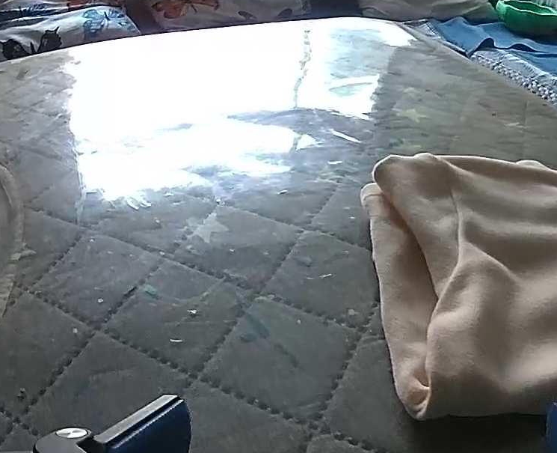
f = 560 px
the spot at pixel 129,63 depth from viewpoint: 506 mm
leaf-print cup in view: false
the quilted table @ 232,295 depth: 244 mm
